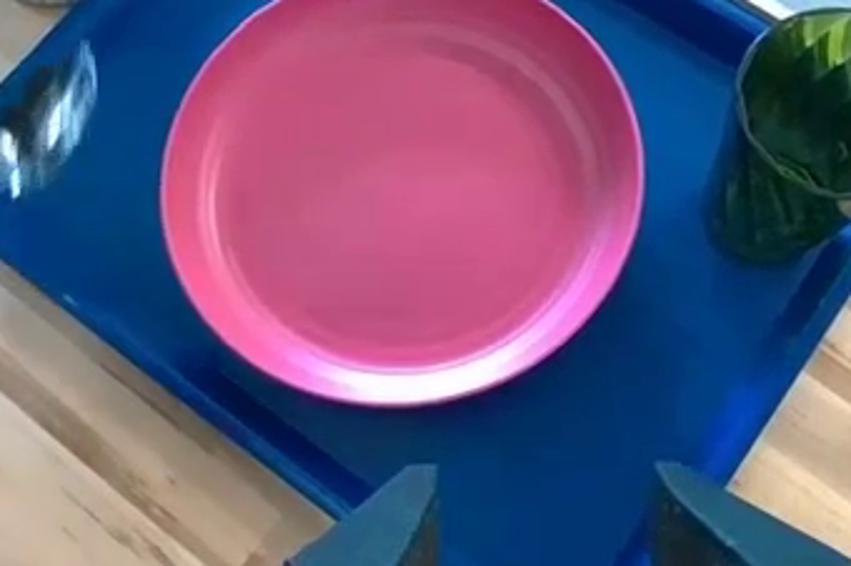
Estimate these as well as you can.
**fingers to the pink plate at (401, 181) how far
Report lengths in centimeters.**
About 36.7 cm straight-line.

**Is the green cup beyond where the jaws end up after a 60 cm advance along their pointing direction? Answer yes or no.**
No.

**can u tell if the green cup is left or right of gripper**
Going by the photo, right.

